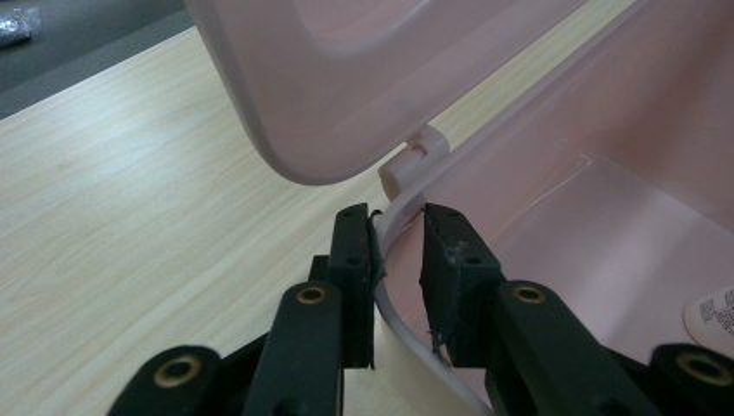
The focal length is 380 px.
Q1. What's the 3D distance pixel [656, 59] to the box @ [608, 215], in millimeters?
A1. 90 millimeters

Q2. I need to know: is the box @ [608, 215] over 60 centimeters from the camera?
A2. nope

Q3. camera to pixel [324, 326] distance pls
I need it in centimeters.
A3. 6.0 centimeters

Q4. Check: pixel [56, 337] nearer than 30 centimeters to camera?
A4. yep

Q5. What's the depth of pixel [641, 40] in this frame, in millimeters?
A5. 181 millimeters

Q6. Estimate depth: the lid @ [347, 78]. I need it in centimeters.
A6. 7.3 centimeters

